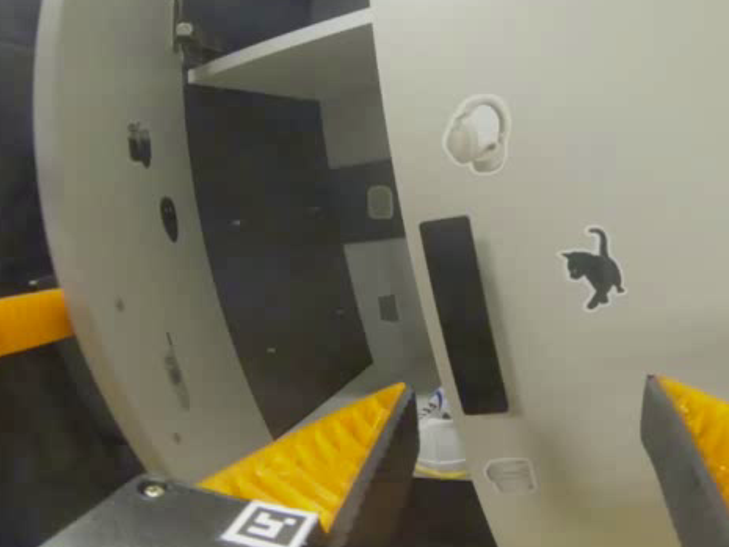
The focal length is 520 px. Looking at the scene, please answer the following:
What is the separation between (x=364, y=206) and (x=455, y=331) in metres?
0.43

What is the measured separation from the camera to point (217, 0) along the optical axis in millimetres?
513

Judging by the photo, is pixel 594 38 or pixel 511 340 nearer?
pixel 594 38

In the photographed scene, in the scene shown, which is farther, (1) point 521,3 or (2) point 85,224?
(2) point 85,224

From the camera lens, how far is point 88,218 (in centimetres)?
38.2

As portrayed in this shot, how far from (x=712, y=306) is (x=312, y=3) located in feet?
2.35

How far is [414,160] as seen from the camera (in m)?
0.33

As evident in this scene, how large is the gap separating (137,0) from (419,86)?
0.33 metres

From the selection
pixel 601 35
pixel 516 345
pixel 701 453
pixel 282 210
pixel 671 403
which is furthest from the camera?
pixel 282 210

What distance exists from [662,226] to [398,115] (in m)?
0.19

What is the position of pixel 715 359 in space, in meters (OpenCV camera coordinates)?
(0.222, 0.077, 0.272)

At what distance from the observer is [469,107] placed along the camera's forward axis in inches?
11.96

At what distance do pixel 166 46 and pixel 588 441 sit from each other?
55.6cm

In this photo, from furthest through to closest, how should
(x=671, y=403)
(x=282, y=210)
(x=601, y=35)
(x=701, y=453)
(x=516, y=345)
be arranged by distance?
(x=282, y=210) → (x=516, y=345) → (x=601, y=35) → (x=671, y=403) → (x=701, y=453)

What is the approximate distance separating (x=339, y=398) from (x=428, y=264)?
1.353ft

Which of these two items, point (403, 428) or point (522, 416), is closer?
point (403, 428)

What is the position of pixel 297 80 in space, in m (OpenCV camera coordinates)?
(-0.094, -0.258, 0.577)

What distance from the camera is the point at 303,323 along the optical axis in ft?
2.14

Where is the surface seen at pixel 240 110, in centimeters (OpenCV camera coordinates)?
(-16.0, -21.1, 57.5)

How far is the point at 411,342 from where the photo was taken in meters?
0.77

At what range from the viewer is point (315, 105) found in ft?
2.35

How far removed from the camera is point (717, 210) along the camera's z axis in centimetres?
25.0

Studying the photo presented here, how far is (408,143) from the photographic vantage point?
328 millimetres
